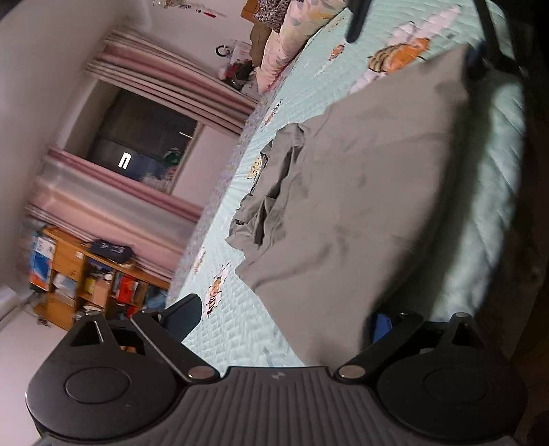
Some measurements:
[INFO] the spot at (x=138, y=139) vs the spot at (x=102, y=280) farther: The spot at (x=138, y=139).
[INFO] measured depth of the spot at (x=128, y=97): 2.6 m.
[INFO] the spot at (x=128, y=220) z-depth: 2.2 m.
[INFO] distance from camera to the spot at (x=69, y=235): 2.0 m.
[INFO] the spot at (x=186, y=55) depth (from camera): 2.1 m.
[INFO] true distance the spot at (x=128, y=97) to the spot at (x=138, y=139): 0.6 m.
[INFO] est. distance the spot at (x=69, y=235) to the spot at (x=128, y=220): 0.7 m.
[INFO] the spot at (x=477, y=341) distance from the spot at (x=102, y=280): 2.7 m.
